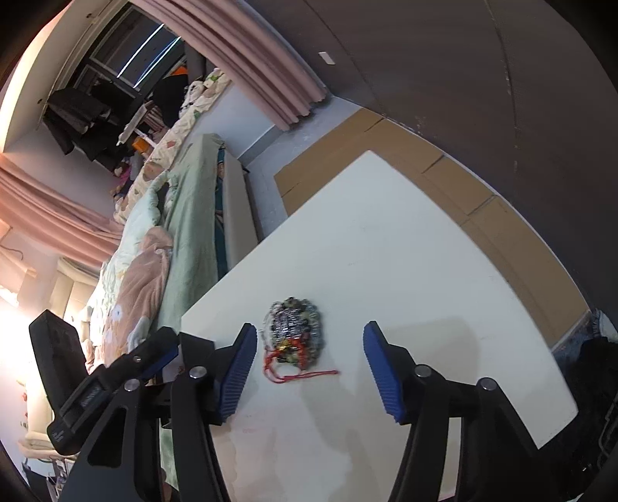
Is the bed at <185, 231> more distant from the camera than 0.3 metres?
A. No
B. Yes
B. Yes
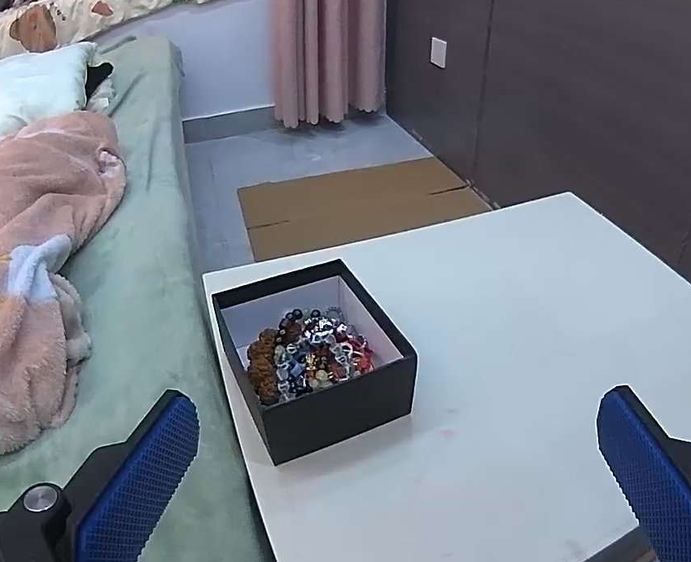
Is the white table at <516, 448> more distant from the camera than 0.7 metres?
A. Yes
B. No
B. No
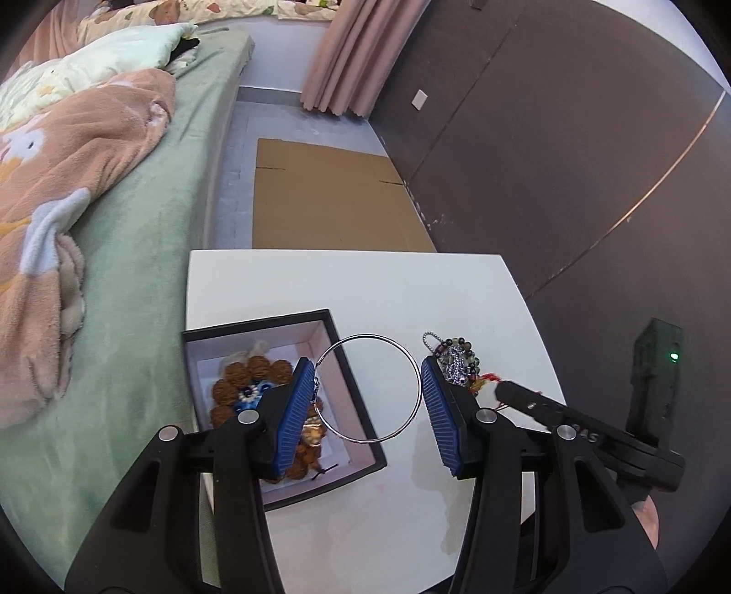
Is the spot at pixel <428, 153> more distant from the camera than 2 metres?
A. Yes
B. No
B. No
